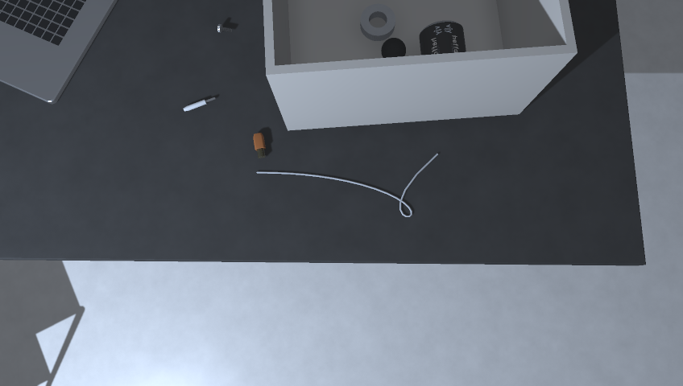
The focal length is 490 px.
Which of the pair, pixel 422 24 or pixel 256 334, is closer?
pixel 422 24

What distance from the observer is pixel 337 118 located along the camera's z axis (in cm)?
79.7

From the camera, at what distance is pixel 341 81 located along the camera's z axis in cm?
65.8

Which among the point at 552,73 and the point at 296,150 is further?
the point at 296,150

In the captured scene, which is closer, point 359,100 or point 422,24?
point 359,100

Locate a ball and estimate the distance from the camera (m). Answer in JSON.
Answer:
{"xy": [393, 48], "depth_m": 0.817}

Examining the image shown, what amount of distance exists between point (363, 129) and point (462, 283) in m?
0.739

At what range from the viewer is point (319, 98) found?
27.94 inches

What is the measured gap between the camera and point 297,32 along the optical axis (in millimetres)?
872

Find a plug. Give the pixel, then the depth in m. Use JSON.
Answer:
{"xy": [259, 145], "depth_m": 0.821}

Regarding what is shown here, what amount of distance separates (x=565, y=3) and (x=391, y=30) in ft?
0.992

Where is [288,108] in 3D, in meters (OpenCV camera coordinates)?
(-0.081, -0.129, 0.741)

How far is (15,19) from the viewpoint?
0.877 m

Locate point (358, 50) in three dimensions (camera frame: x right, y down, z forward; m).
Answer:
(0.029, -0.254, 0.863)

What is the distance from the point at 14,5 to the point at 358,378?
117.0 centimetres

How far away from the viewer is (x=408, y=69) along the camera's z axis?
25.02 inches

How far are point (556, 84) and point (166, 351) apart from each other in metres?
1.201

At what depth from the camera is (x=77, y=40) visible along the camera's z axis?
867mm

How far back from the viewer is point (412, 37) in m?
0.865
